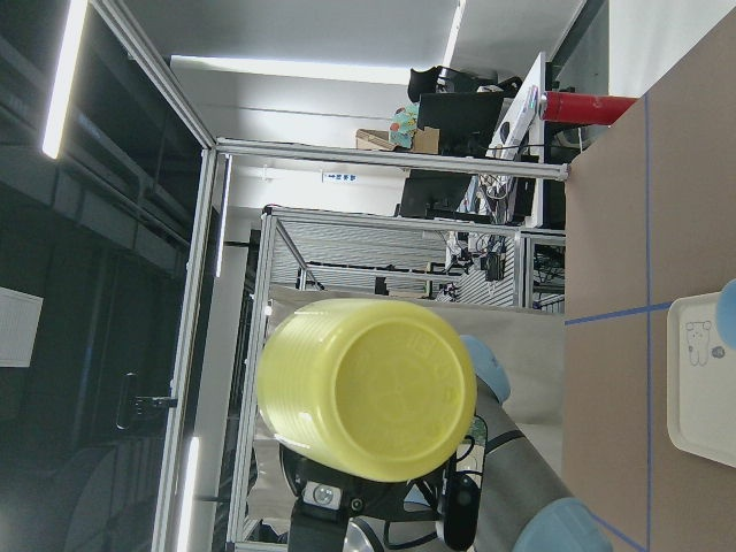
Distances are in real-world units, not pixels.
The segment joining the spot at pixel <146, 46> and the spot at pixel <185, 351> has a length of 0.68 m.
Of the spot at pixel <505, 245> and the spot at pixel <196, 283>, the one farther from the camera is the spot at pixel <505, 245>.
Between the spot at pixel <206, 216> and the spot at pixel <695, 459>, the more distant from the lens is the spot at pixel <206, 216>.
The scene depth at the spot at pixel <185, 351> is 1.26 m.
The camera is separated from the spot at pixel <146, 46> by 0.90 m.
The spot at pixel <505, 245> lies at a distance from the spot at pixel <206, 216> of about 1.20 m.
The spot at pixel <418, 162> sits 1.34 m from the camera.
